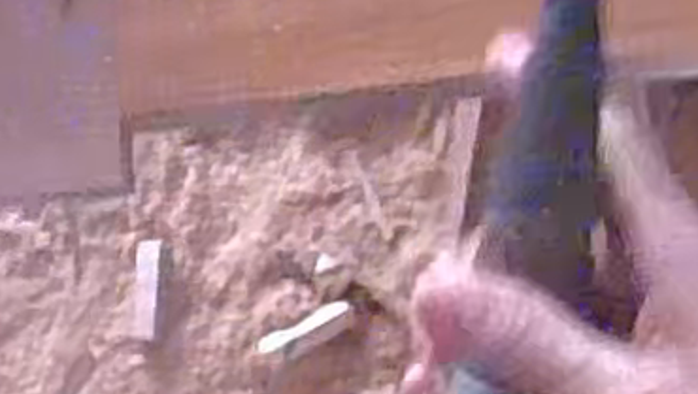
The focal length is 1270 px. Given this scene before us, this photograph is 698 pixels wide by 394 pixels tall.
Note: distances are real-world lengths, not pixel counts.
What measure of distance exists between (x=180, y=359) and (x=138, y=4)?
0.78 metres

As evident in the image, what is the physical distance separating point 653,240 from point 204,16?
29.5 cm

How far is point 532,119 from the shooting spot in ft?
1.23

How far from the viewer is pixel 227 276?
1.33 metres

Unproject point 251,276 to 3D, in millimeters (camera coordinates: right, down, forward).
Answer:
(-101, 82, 1325)

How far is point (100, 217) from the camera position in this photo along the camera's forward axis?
134.2 cm

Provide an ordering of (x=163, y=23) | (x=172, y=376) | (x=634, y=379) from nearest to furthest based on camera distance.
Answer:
1. (x=634, y=379)
2. (x=163, y=23)
3. (x=172, y=376)

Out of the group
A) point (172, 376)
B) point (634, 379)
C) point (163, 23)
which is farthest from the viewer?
point (172, 376)

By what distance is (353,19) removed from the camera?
0.58 meters

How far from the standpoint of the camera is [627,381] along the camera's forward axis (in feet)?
1.13

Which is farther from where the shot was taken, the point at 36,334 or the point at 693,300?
the point at 36,334

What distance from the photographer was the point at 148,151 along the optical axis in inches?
53.54

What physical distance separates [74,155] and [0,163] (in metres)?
0.04

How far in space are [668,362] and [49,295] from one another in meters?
1.07

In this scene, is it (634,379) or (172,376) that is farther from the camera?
(172,376)

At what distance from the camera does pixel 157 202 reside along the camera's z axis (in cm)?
135.2

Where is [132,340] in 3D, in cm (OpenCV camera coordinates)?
(-22.7, 15.1, 132.6)

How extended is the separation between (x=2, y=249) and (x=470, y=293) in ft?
3.47

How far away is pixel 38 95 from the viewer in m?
0.60

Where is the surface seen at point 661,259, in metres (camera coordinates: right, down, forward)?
(0.083, 0.017, 0.361)

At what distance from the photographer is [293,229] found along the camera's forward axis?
1.33 metres

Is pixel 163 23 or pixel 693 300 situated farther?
pixel 163 23

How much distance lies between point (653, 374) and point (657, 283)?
1.02 inches
